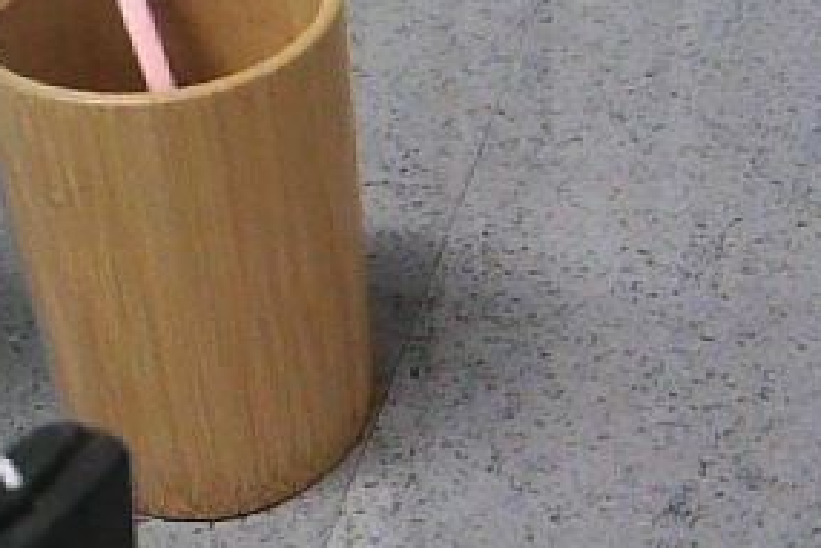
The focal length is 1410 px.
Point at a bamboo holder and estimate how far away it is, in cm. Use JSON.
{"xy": [188, 230], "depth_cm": 30.0}
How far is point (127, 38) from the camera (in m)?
0.346
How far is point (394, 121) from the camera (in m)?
0.487
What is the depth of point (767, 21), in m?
0.539
